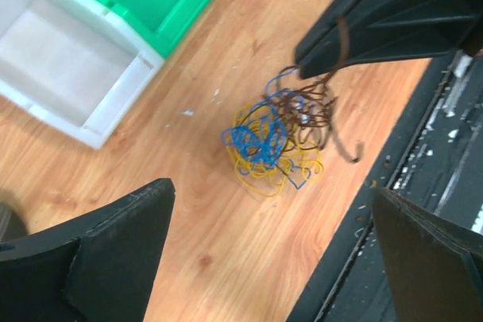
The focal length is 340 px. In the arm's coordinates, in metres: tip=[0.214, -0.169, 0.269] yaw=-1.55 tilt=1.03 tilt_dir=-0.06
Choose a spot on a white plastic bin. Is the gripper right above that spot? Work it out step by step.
White plastic bin: pixel (22, 30)
Where the gripper would land: (246, 196)
Gap right in the picture ≈ -0.260 m
Gap up in the picture ≈ 0.181 m
Picture right, in the arm's axes = (cos(yaw), sin(yaw)) = (cos(-1.55), sin(-1.55)) = (0.021, -1.000)
Picture up, in the arm's axes = (-sin(yaw), cos(yaw)) = (1.000, 0.021)
Move = gap right × picture right + gap up × picture up = -0.260 × (0.021, -1.000) + 0.181 × (1.000, 0.021) = (0.176, 0.264) m
Goal = tip + move = (0.214, -0.169) + (0.176, 0.264) = (0.390, 0.095) m
Distance to move = √(0.176² + 0.264²) = 0.317 m
Lined up (within 0.02 m)? 0.317 ≥ 0.02, so no
